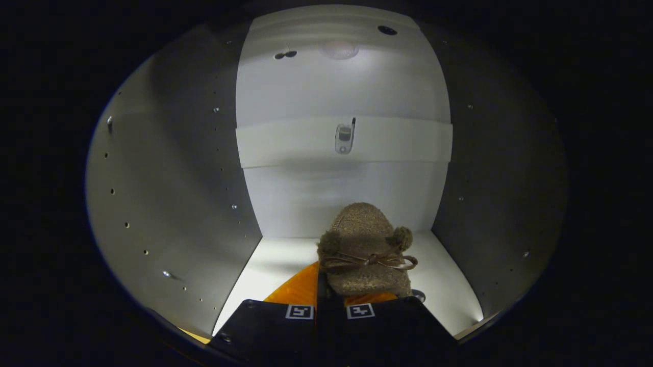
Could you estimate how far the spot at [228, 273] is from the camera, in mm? 184
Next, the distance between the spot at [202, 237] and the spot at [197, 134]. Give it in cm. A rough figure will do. 15
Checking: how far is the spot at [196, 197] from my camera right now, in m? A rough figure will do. 0.15
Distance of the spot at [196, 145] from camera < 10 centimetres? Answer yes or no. No.
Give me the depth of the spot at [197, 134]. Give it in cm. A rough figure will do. 15
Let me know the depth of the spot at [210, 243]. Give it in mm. 167
